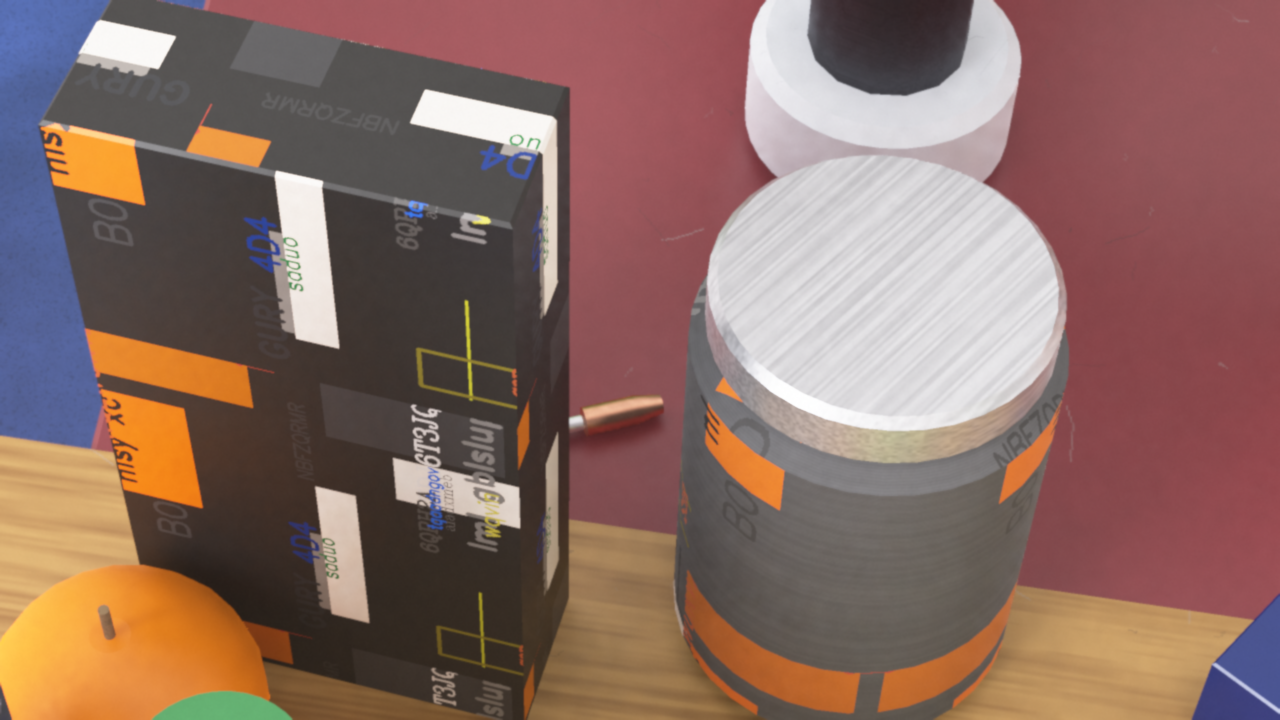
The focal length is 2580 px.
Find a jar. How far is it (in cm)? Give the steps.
Pixel: (864, 438)
Edge pixels: (683, 429), (1049, 450)
Span in pixels = sqrt((1049 - 683)**2 + (450 - 429)**2) = 367 px
Physical span ~ 7.9 cm
Depth = focal length * physical span / span in pixels = 2580 * 7.9 / 367 = 55.5 cm
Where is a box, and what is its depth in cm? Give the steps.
Pixel: (331, 339)
Edge pixels: (92, 359), (569, 359)
Span in pixels = 569 - 92 = 477 px
Physical span ~ 10.0 cm
Depth = focal length * physical span / span in pixels = 2580 * 10.0 / 477 = 54.1 cm
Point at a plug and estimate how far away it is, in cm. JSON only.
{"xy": [616, 414], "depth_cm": 66.4}
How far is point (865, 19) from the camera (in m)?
0.679
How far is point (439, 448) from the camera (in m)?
0.533
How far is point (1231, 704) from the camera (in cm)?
60.0
